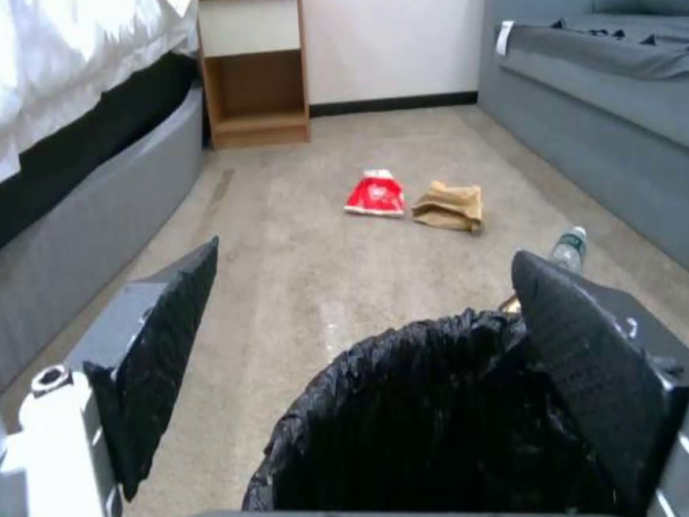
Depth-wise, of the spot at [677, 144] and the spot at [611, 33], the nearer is the spot at [677, 144].
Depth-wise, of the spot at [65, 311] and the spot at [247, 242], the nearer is the spot at [65, 311].
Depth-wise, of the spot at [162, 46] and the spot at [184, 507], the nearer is the spot at [184, 507].
